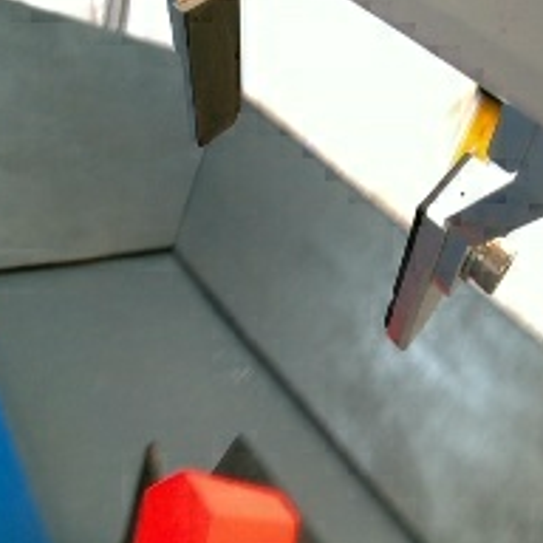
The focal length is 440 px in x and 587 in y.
Give me the range from the camera to point [32, 244].
Around 45 cm
What distance is point [94, 190] from the camera at?
Around 50 cm
Which one is less deep in the scene, point [176, 397] or point [94, 261]?
Point [176, 397]
How far is point [255, 134] located from point [94, 190]?
Around 23 cm
Let me check the distance from point [176, 397] to point [97, 343].
Around 8 cm
